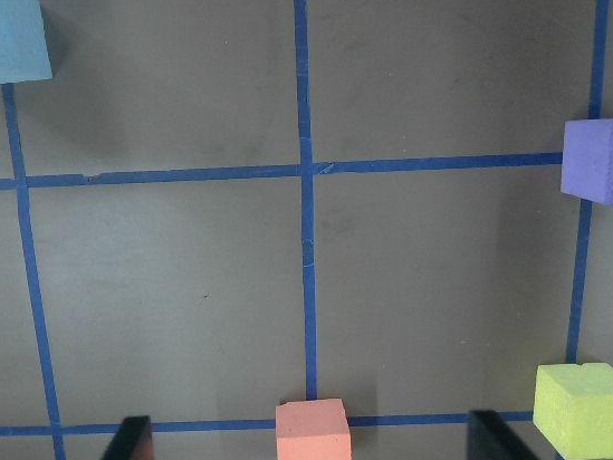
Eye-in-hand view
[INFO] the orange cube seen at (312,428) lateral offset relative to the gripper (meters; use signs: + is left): -0.025
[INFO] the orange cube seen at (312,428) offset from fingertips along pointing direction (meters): 0.269
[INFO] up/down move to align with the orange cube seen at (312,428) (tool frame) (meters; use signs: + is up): -0.135
